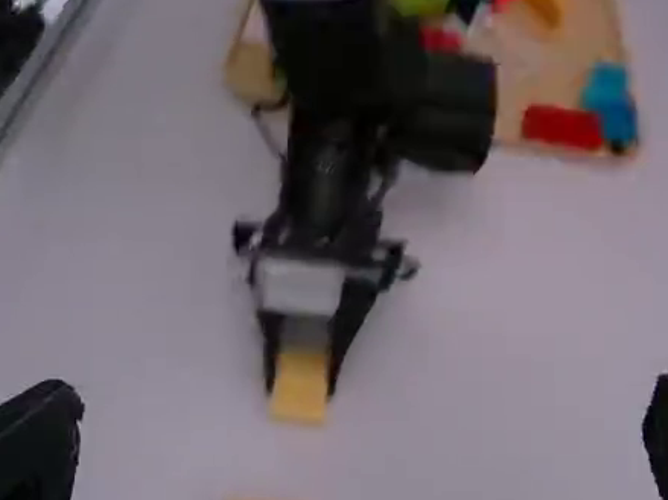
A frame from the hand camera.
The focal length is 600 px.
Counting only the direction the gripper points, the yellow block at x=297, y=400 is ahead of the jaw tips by 20.1 centimetres.
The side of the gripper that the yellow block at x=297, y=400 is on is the left.
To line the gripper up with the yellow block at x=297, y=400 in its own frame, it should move 4.1 centimetres to the left and 19.9 centimetres down.
